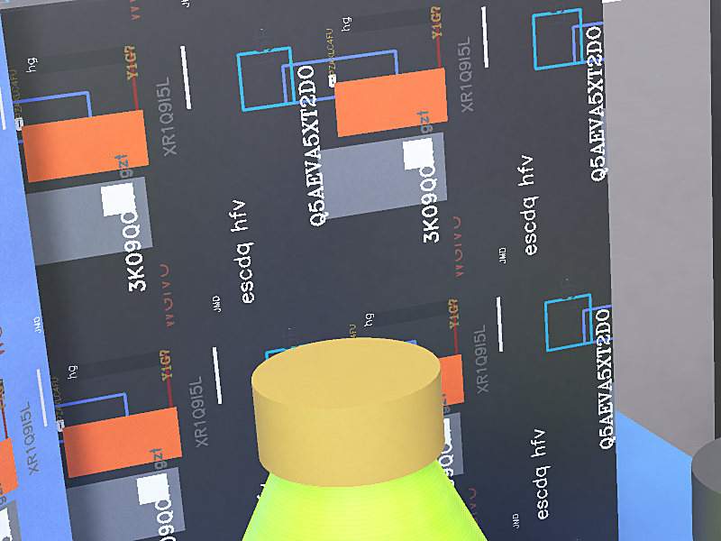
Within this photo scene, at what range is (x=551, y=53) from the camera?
0.469m

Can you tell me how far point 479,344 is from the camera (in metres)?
0.487

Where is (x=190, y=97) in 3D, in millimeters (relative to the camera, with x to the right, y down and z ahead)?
(-43, -43, 443)

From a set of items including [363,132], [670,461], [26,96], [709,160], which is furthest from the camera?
[709,160]

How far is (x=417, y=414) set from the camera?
0.889ft

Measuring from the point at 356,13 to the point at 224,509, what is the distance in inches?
5.42

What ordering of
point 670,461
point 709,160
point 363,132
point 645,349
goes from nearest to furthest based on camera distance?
point 363,132, point 670,461, point 645,349, point 709,160

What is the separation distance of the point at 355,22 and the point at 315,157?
0.119 feet

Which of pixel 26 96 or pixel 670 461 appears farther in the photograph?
pixel 670 461

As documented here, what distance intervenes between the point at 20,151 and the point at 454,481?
15.4 cm

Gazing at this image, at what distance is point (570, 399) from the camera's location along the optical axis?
0.501 meters

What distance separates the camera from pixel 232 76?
0.444m

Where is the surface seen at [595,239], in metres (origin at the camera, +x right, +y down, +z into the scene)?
(0.065, -0.009, 0.489)

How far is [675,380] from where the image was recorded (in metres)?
2.514

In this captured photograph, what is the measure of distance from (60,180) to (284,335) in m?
0.073

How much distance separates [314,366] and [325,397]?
0.044ft

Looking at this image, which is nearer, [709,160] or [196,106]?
[196,106]

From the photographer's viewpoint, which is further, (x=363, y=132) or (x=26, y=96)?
(x=363, y=132)

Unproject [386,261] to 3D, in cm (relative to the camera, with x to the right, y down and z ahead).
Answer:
(0.7, -0.2, 47.2)

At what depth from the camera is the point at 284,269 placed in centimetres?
46.3

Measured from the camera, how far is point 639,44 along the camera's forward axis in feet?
15.620

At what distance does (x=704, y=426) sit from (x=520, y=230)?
193.5 cm

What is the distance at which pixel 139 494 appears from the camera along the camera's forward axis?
1.538ft
